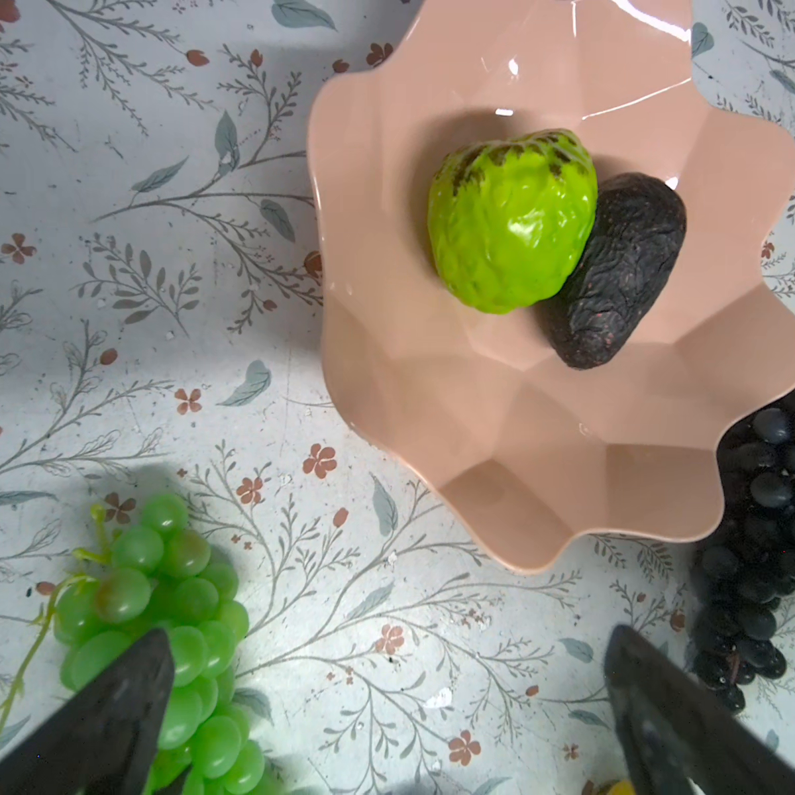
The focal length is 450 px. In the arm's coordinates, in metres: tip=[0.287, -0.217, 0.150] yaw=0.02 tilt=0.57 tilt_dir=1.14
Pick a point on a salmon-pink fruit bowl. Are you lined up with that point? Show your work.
Salmon-pink fruit bowl: at (507, 440)
Spot straight below the gripper: (311, 515)
Offset right in the picture ≈ 0.097 m
Offset up in the picture ≈ 0.035 m
Picture right, in the arm's axes = (cos(yaw), sin(yaw)) = (cos(0.02), sin(0.02)) = (1.000, 0.020)
Picture up, in the arm's axes = (-sin(yaw), cos(yaw)) = (-0.020, 1.000)
Move = offset right * picture right + offset up * picture up = 0.097 * (1.000, 0.020) + 0.035 * (-0.020, 1.000) = (0.096, 0.037) m
Goal = tip + move = (0.287, -0.217) + (0.096, 0.037) = (0.383, -0.180) m
Distance to move = sqrt(0.096^2 + 0.037^2) = 0.103 m
Lined up (within 0.02 m)? 0.103 >= 0.02, so no
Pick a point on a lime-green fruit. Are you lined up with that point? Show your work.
Lime-green fruit: at (509, 220)
Spot straight below the gripper: (311, 515)
Offset right in the picture ≈ 0.069 m
Offset up in the picture ≈ 0.120 m
Picture right, in the arm's axes = (cos(yaw), sin(yaw)) = (cos(0.02), sin(0.02)) = (1.000, 0.020)
Picture up, in the arm's axes = (-sin(yaw), cos(yaw)) = (-0.020, 1.000)
Move = offset right * picture right + offset up * picture up = 0.069 * (1.000, 0.020) + 0.120 * (-0.020, 1.000) = (0.067, 0.121) m
Goal = tip + move = (0.287, -0.217) + (0.067, 0.121) = (0.354, -0.096) m
Distance to move = sqrt(0.067^2 + 0.121^2) = 0.138 m
Lined up (within 0.02 m)? 0.138 >= 0.02, so no
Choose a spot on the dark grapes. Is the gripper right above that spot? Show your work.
Dark grapes: at (776, 523)
Spot straight below the gripper: (311, 515)
Offset right in the picture ≈ 0.248 m
Offset up in the picture ≈ -0.008 m
Picture right, in the arm's axes = (cos(yaw), sin(yaw)) = (cos(0.02), sin(0.02)) = (1.000, 0.020)
Picture up, in the arm's axes = (-sin(yaw), cos(yaw)) = (-0.020, 1.000)
Move = offset right * picture right + offset up * picture up = 0.248 * (1.000, 0.020) + (-0.008) * (-0.020, 1.000) = (0.248, -0.003) m
Goal = tip + move = (0.287, -0.217) + (0.248, -0.003) = (0.535, -0.220) m
Distance to move = sqrt(0.248^2 + (-0.003)^2) = 0.248 m
Lined up (within 0.02 m)? 0.248 >= 0.02, so no
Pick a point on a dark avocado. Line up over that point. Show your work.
Dark avocado: at (617, 274)
Spot straight below the gripper: (311, 515)
Offset right in the picture ≈ 0.135 m
Offset up in the picture ≈ 0.109 m
Picture right, in the arm's axes = (cos(yaw), sin(yaw)) = (cos(0.02), sin(0.02)) = (1.000, 0.020)
Picture up, in the arm's axes = (-sin(yaw), cos(yaw)) = (-0.020, 1.000)
Move = offset right * picture right + offset up * picture up = 0.135 * (1.000, 0.020) + 0.109 * (-0.020, 1.000) = (0.133, 0.112) m
Goal = tip + move = (0.287, -0.217) + (0.133, 0.112) = (0.420, -0.105) m
Distance to move = sqrt(0.133^2 + 0.112^2) = 0.174 m
Already lined up (within 0.02 m)? 0.174 >= 0.02, so no
